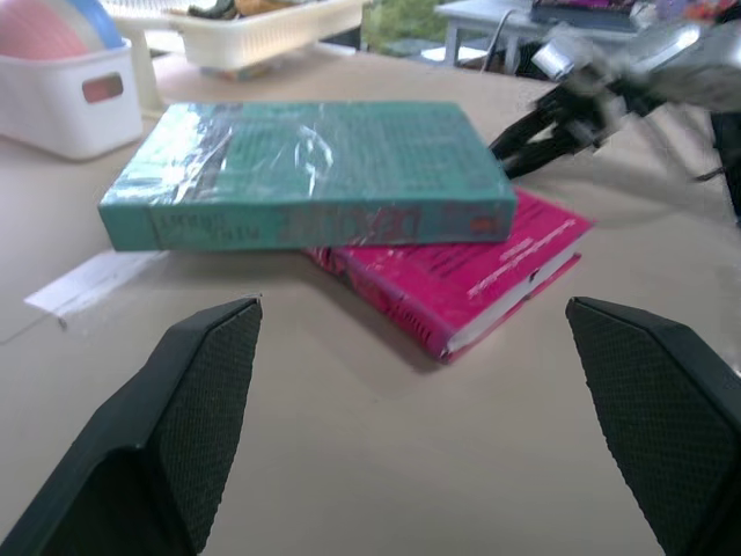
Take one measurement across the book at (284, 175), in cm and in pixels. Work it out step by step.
Physical size ≈ 23.7 cm
Edge pixels: (117, 178), (502, 172)
Apparent size = √((502 - 117)² + (178 - 172)²) = 385 px
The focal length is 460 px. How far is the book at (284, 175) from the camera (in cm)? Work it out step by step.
Distance from the camera = focal length · physical size / apparent size = 460 · 23.7 / 385 = 28.3 cm
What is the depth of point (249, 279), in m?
0.277
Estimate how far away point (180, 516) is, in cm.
6.3
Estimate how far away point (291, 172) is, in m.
0.283
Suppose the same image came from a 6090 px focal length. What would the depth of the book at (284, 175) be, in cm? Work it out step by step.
Distance from the camera = focal length · physical size / apparent size = 6090 · 23.7 / 385 = 374.9 cm
